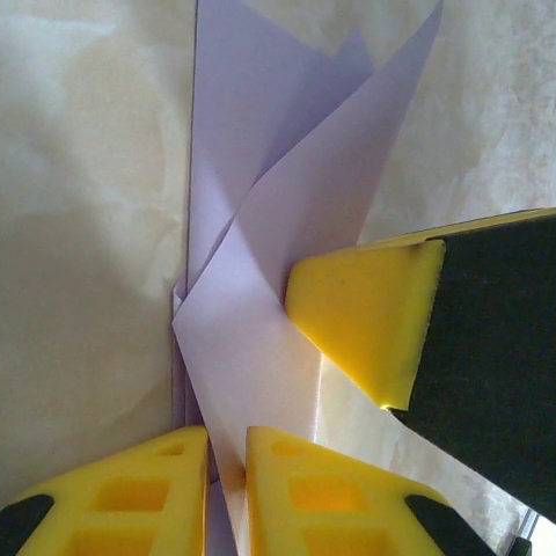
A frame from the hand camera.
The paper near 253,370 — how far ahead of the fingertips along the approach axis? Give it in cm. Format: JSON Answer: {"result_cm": 2.0}
